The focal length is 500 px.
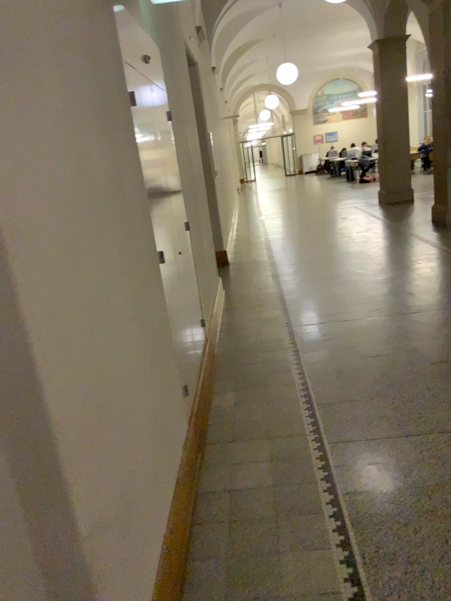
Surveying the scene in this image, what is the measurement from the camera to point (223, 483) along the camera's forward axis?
2.36 metres

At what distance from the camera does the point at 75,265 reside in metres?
1.26

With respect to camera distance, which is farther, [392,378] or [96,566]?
[392,378]

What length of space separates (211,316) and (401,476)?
6.21 ft

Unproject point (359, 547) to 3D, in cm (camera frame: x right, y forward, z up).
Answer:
(51, 189, -96)

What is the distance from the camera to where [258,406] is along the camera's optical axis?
3.05 meters

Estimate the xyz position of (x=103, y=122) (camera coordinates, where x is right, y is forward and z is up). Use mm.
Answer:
(-419, 1723, 595)

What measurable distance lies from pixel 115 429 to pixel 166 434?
2.20 ft

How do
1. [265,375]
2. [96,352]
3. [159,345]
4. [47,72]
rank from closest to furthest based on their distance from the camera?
[47,72], [96,352], [159,345], [265,375]

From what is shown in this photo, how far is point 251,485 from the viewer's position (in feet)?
7.61

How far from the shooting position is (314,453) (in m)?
2.51

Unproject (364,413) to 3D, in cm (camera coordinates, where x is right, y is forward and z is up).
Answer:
(79, 280, -67)

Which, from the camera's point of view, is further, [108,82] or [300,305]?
[300,305]

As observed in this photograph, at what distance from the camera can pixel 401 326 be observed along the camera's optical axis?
397 centimetres

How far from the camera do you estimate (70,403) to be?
1137mm

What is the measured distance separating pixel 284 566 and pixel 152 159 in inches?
80.5

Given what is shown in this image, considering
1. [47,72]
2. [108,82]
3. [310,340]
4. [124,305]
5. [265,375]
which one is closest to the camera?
[47,72]

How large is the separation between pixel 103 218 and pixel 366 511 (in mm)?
1579

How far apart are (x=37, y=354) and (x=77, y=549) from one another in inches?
18.5

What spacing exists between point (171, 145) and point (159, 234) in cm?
66

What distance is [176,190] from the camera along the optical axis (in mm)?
2768

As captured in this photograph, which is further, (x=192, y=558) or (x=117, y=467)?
(x=192, y=558)

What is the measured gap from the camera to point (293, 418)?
286cm
